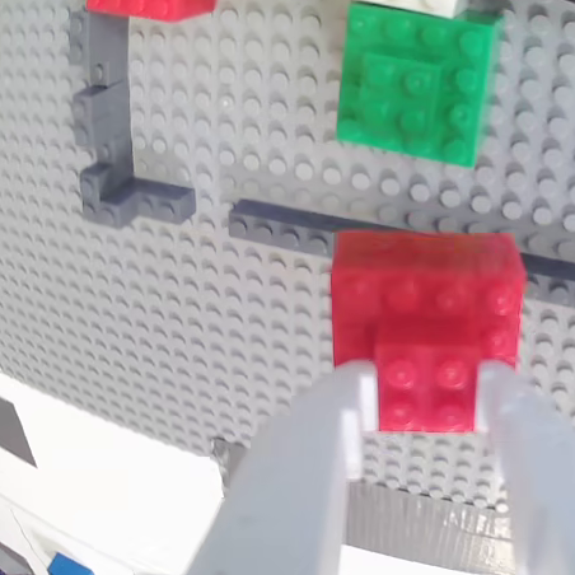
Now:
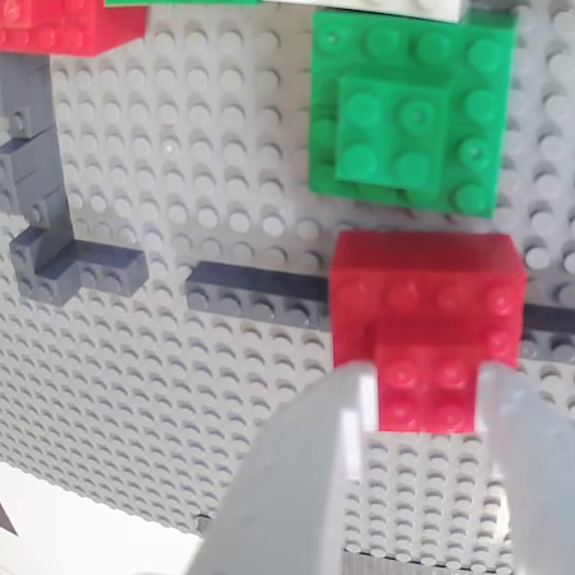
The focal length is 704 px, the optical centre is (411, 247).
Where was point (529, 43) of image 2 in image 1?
[511, 38]
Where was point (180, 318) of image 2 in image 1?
[218, 248]
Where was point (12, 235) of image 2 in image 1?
[76, 170]
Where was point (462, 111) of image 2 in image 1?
[452, 83]
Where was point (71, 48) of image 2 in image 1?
[156, 15]
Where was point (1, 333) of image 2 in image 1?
[53, 260]
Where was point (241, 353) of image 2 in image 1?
[267, 280]
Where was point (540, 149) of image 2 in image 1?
[516, 122]
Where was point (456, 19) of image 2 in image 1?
[451, 16]
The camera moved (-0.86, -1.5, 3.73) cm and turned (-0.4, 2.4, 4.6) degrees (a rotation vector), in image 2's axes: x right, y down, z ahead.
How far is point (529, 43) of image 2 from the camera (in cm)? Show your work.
In image 1: (511, 38)
Lens distortion: too large to triangulate
Estimated depth ≈ 12.4 cm
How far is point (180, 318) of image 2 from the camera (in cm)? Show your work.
In image 1: (218, 248)
Lens distortion: too large to triangulate
Estimated depth ≈ 17.7 cm
